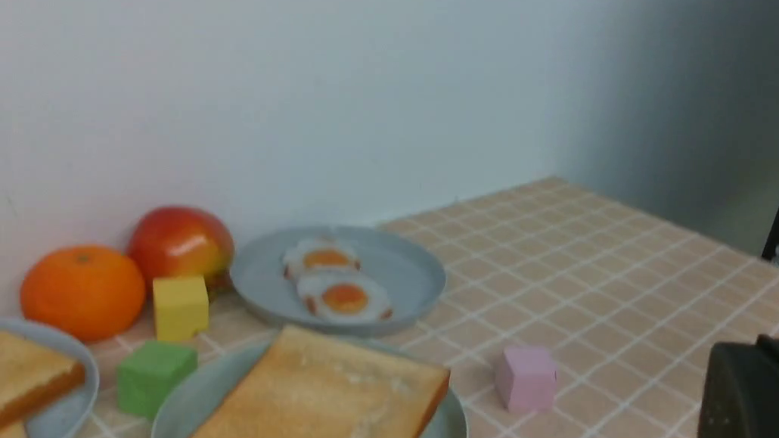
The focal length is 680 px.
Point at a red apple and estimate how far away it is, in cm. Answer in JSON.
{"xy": [183, 246], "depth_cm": 54.1}
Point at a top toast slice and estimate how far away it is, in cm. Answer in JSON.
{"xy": [321, 418], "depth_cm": 41.3}
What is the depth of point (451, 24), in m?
0.737
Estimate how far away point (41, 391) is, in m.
0.409
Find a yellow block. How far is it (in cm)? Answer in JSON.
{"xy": [179, 293], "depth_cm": 52.3}
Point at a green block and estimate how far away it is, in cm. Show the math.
Location: (159, 365)
Opposite edges: (129, 355), (171, 391)
Apparent size = √((171 - 129)² + (391 - 355)²) = 55 px
Real size ≈ 3.7 cm
Depth = focal length · real size / apparent size = 680 · 3.7 / 55 = 45.7 cm
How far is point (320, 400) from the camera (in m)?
0.427
